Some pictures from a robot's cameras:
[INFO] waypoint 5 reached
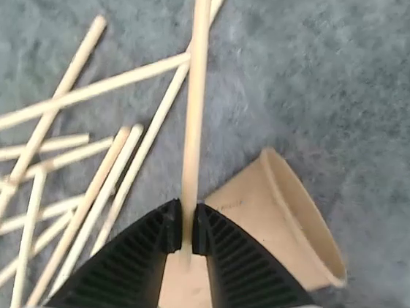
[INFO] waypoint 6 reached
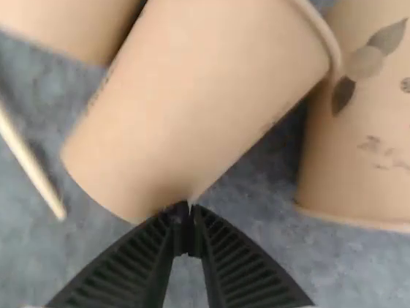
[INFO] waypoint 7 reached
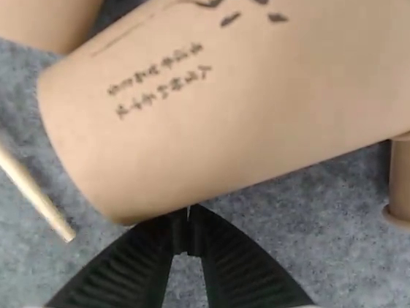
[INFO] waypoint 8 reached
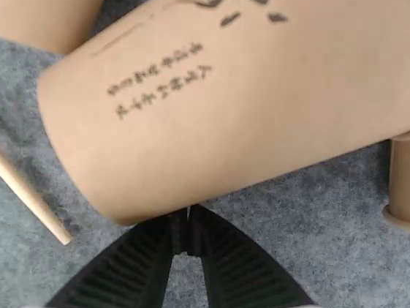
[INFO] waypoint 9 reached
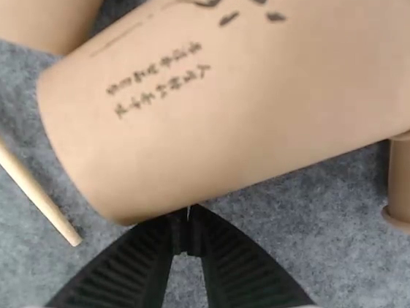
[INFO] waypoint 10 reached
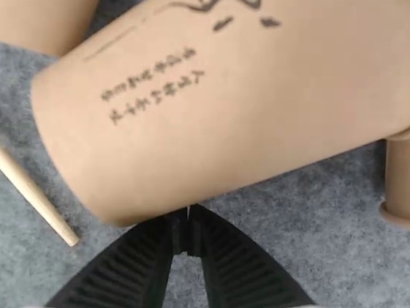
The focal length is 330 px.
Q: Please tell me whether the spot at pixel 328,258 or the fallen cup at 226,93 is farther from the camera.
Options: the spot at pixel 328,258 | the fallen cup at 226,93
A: the spot at pixel 328,258
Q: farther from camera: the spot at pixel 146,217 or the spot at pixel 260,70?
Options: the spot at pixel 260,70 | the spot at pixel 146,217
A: the spot at pixel 146,217
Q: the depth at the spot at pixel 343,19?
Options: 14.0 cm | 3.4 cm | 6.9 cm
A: 6.9 cm
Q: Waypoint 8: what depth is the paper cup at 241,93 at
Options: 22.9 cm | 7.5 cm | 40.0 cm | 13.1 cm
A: 7.5 cm
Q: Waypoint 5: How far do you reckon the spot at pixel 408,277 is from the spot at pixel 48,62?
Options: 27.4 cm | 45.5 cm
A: 27.4 cm
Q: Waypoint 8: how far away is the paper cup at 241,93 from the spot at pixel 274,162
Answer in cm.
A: 2.1 cm.
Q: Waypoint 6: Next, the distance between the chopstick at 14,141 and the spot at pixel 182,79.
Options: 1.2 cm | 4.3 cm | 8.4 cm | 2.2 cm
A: 8.4 cm
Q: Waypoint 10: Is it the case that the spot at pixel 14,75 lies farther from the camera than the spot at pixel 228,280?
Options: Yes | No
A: Yes
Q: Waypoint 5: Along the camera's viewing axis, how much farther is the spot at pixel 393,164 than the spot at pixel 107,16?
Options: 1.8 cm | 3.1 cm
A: 3.1 cm
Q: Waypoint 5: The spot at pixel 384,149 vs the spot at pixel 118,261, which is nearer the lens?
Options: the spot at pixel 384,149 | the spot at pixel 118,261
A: the spot at pixel 118,261
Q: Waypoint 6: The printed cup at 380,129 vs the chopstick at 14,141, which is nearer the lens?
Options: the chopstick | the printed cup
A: the printed cup
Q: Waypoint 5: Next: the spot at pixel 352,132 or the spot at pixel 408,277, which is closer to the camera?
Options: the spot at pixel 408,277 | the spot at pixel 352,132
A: the spot at pixel 352,132
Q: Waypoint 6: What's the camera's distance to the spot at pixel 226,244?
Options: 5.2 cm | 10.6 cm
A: 10.6 cm
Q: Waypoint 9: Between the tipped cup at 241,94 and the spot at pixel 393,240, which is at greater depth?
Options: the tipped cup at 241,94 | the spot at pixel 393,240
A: the spot at pixel 393,240
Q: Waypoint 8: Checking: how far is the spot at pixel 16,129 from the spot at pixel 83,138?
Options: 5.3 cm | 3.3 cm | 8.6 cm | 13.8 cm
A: 5.3 cm
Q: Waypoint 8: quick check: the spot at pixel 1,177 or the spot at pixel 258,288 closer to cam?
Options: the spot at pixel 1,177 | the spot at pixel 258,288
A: the spot at pixel 258,288
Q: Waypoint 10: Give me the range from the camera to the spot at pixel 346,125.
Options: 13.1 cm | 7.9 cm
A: 7.9 cm
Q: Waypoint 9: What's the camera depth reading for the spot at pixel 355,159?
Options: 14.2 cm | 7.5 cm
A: 14.2 cm
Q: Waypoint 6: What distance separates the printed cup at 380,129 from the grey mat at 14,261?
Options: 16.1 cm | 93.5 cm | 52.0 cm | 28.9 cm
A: 16.1 cm
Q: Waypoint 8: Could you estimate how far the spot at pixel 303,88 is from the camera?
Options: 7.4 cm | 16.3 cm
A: 7.4 cm
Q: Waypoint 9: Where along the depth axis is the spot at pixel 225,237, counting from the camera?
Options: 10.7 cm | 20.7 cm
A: 10.7 cm
